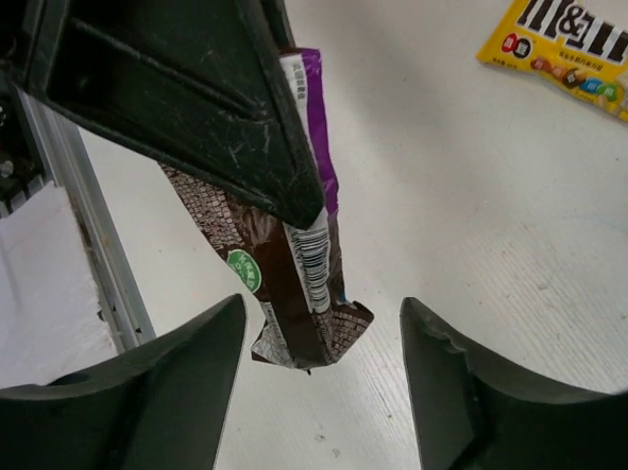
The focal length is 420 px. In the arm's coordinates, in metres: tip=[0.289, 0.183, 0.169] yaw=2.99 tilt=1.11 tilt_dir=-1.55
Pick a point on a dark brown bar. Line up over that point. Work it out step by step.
Dark brown bar: pixel (303, 281)
Spot straight below the gripper: (322, 307)
Gap right in the picture ≈ -0.002 m
Gap up in the picture ≈ 0.007 m
Picture right, in the arm's axes = (cos(yaw), sin(yaw)) = (cos(2.99), sin(2.99)) = (-0.989, 0.151)
Picture up, in the arm's axes = (-sin(yaw), cos(yaw)) = (-0.151, -0.989)
Move = gap right · picture right + gap up · picture up = -0.002 · (-0.989, 0.151) + 0.007 · (-0.151, -0.989) = (0.001, -0.007) m
New position = tip + move = (0.289, 0.183) + (0.001, -0.007) = (0.290, 0.176) m
Distance to move = √(0.001² + (-0.007)²) = 0.007 m
Lined up already (within 0.02 m)? 0.007 < 0.02, so yes
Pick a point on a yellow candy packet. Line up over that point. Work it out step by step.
Yellow candy packet: pixel (595, 59)
Spot straight below the gripper: (322, 307)
Gap right in the picture ≈ 0.126 m
Gap up in the picture ≈ 0.154 m
Picture right, in the arm's axes = (cos(yaw), sin(yaw)) = (cos(2.99), sin(2.99)) = (-0.989, 0.151)
Picture up, in the arm's axes = (-sin(yaw), cos(yaw)) = (-0.151, -0.989)
Move = gap right · picture right + gap up · picture up = 0.126 · (-0.989, 0.151) + 0.154 · (-0.151, -0.989) = (-0.148, -0.133) m
New position = tip + move = (0.289, 0.183) + (-0.148, -0.133) = (0.141, 0.050) m
Distance to move = √((-0.148)² + (-0.133)²) = 0.199 m
Lined up already (within 0.02 m)? 0.199 ≥ 0.02, so no
